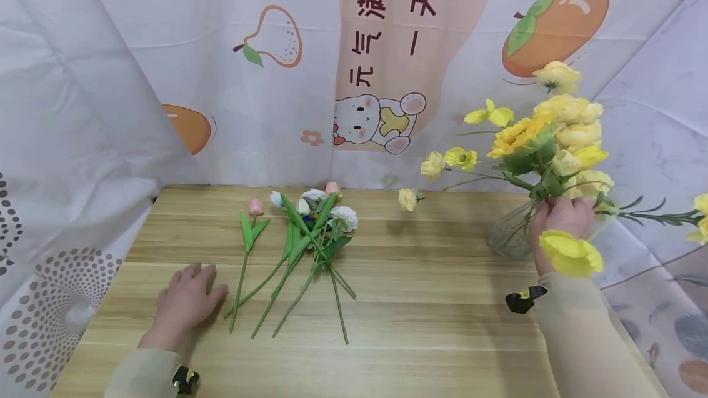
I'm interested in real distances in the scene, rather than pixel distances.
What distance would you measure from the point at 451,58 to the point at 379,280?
18.73 inches

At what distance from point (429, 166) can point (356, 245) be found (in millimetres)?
260

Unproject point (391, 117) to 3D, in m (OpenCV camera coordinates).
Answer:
(0.075, -0.184, 0.608)

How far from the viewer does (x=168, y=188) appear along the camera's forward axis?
72.8cm

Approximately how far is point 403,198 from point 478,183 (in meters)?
0.34

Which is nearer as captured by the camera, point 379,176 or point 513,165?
point 513,165

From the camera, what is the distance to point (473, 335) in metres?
0.55

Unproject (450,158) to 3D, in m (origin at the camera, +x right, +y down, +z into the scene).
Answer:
(0.152, -0.072, 0.476)

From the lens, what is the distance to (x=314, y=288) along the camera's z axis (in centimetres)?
58.3

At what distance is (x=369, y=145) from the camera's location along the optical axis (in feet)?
2.22

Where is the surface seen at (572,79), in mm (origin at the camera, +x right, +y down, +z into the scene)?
(341, -207, 490)

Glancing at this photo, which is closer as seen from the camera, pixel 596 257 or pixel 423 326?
pixel 596 257

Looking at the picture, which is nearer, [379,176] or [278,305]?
[278,305]

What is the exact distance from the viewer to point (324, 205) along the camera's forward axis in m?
0.66

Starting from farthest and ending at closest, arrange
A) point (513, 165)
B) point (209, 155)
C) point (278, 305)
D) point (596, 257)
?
point (209, 155) > point (278, 305) > point (513, 165) > point (596, 257)

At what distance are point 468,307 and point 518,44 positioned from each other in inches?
20.74

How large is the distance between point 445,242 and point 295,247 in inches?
13.73

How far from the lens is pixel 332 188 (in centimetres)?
69.7

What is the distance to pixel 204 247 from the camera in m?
0.61

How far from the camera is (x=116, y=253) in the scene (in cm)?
57.1

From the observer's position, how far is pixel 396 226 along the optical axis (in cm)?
71.5

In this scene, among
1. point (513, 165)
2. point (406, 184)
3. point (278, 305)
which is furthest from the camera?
point (406, 184)

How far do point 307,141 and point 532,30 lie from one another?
0.43 m
